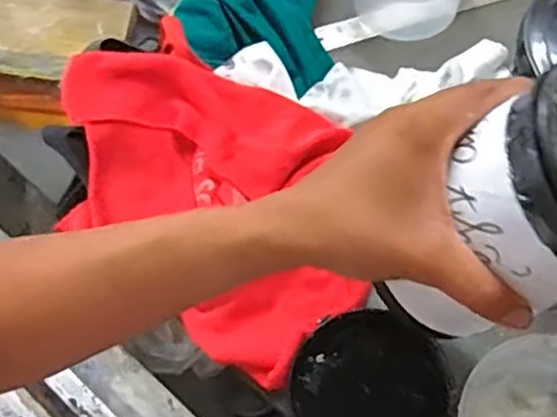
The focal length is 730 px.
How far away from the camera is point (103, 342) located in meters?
0.399

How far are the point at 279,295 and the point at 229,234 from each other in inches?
7.93

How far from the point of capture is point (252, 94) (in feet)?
1.915

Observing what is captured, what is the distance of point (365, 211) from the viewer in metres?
0.339

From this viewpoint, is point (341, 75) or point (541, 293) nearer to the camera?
point (541, 293)

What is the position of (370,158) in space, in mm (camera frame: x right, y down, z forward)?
(44, -24, 346)

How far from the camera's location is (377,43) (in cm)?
66.0

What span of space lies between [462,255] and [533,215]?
0.041 m

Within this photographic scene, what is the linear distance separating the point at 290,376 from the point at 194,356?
86.3 cm

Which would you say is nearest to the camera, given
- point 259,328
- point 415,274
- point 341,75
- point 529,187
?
point 529,187

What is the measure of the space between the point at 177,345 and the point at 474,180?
1.086 metres

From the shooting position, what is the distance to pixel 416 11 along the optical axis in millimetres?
659

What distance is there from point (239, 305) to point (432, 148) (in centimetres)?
24.4

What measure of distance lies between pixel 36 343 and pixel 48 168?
0.273 m

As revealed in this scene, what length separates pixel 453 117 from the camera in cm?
34.8

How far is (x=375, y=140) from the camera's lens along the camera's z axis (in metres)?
0.352

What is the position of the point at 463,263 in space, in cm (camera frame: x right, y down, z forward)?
(8.7, 2.6, 33.4)

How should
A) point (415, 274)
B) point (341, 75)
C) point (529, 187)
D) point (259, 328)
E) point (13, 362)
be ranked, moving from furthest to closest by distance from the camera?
point (341, 75), point (259, 328), point (13, 362), point (415, 274), point (529, 187)

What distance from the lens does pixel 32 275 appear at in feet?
1.224

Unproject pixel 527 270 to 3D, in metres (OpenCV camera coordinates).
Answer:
(0.113, 0.028, 0.322)

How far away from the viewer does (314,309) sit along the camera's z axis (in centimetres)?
54.7

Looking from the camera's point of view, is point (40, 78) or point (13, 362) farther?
point (40, 78)

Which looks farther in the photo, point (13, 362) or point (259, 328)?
point (259, 328)
